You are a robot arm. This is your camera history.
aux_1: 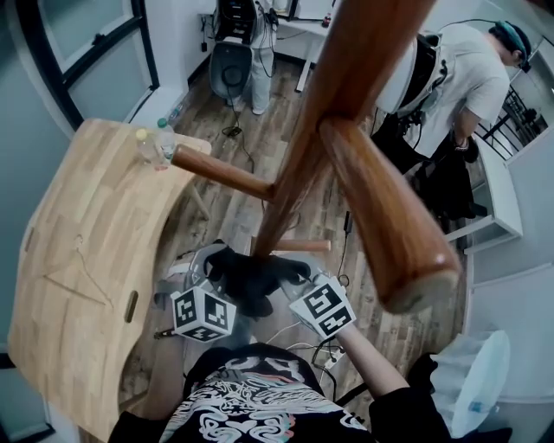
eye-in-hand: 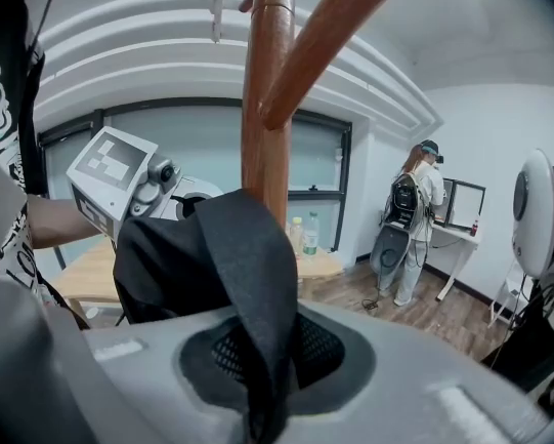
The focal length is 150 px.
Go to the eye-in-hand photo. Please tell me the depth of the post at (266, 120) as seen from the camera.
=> 0.08 metres
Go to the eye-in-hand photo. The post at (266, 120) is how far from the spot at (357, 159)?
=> 1.93 metres
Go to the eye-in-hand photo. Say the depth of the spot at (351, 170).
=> 1.71 metres
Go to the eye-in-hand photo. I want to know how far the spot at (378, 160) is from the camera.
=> 1.59 metres
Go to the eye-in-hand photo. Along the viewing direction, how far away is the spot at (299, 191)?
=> 1.65 metres
